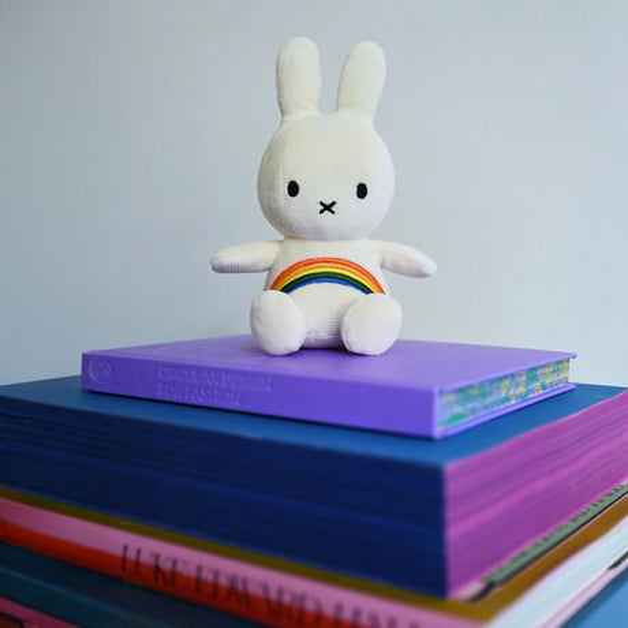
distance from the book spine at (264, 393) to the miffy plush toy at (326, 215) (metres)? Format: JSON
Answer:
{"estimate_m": 0.16}
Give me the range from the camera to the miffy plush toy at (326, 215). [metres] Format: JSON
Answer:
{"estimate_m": 0.87}
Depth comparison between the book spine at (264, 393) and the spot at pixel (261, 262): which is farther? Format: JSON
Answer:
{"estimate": "spot at pixel (261, 262)"}
